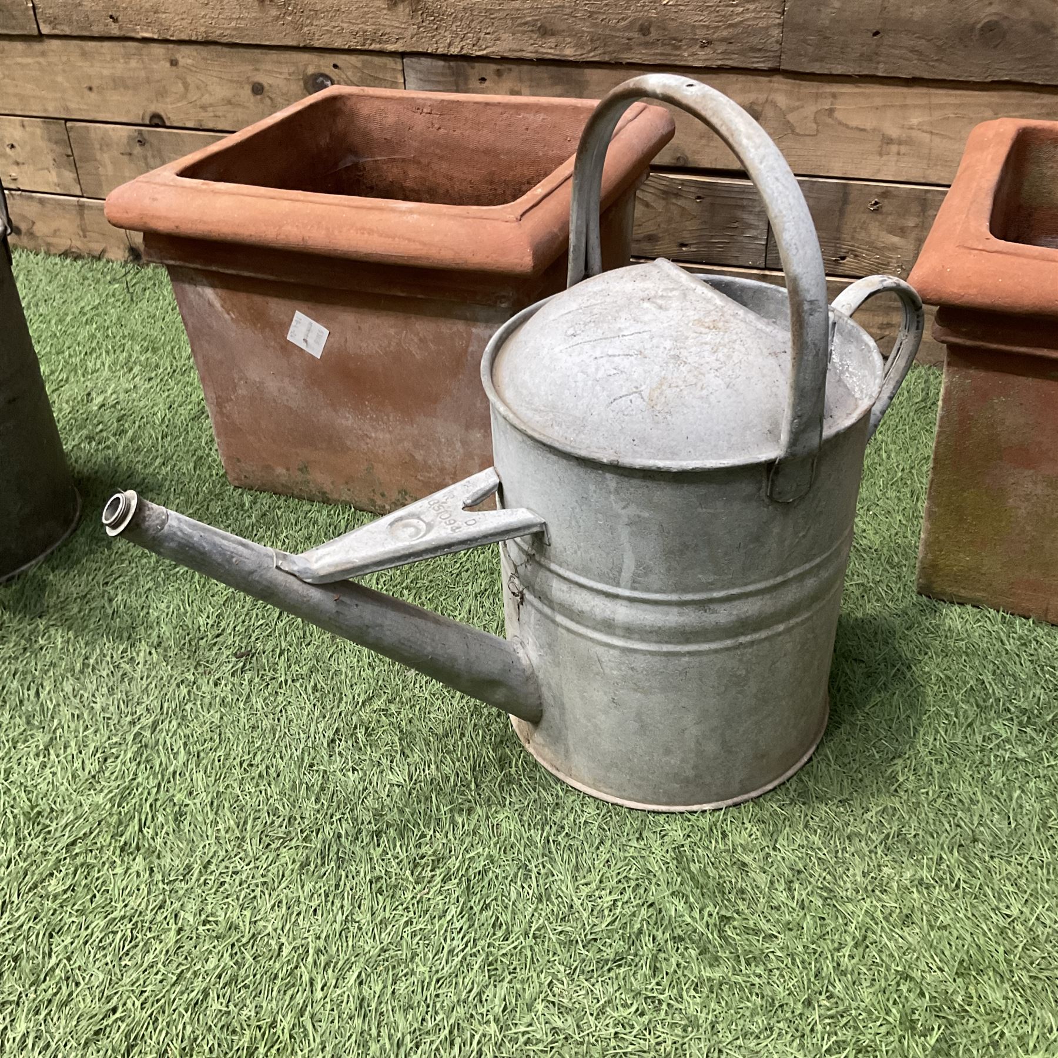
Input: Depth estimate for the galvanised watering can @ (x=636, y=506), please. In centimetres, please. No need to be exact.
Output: 91 centimetres.
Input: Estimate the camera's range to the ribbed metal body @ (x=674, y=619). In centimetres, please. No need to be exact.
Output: 95 centimetres.
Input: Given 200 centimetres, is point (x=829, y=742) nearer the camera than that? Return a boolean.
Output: True
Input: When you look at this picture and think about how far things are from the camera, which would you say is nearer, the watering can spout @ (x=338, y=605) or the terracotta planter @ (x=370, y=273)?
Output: The watering can spout.
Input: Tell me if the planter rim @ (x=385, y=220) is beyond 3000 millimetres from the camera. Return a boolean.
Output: False
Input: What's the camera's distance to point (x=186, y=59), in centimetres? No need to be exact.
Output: 172 centimetres.
